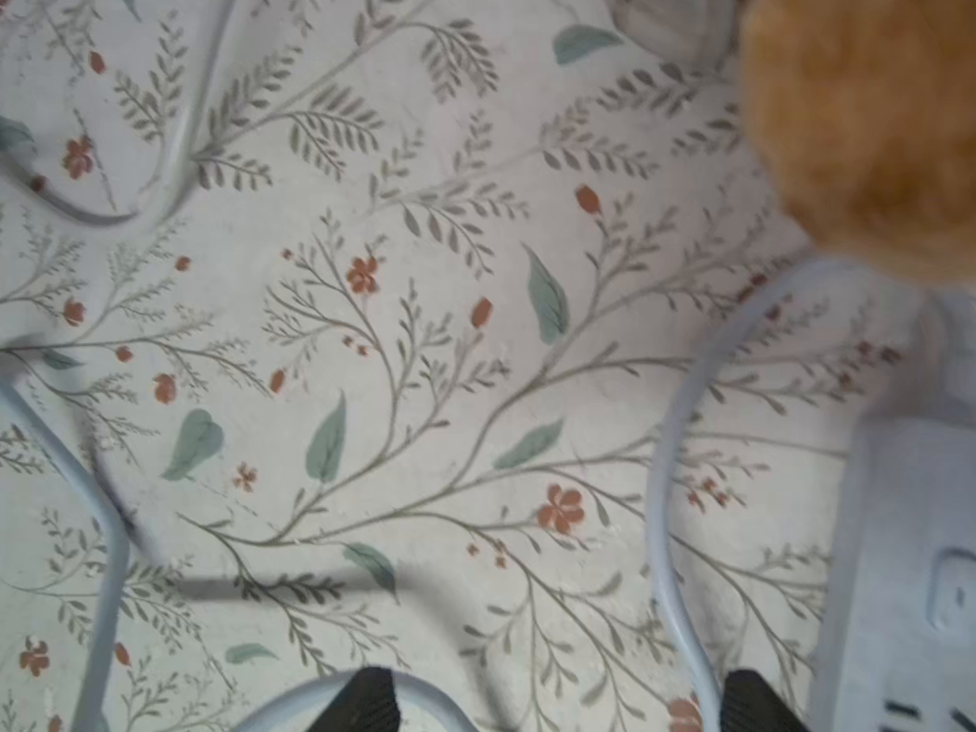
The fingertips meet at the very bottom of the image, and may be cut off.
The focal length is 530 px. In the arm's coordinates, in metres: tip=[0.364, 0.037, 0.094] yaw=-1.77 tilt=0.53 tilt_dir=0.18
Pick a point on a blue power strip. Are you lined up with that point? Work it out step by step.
Blue power strip: pixel (954, 591)
Where the gripper would land: (613, 571)
Offset right in the image ≈ 0.088 m
Offset up in the image ≈ 0.008 m (measured in the arm's xy plane; from this camera angle, the point appears below the landing spot)
Image right, in the arm's axes = (cos(yaw), sin(yaw)) = (cos(-1.77), sin(-1.77)) = (-0.198, -0.980)
Image up, in the arm's axes = (-sin(yaw), cos(yaw)) = (0.980, -0.198)
Move = offset right · image right + offset up · image up = 0.088 · (-0.198, -0.980) + 0.008 · (0.980, -0.198) = (-0.010, -0.088) m
Goal = tip + move = (0.364, 0.037) + (-0.010, -0.088) = (0.354, -0.051) m
Length of the move = √((-0.010)² + (-0.088)²) = 0.089 m
Lined up (within 0.02 m)? 0.089 ≥ 0.02, so no
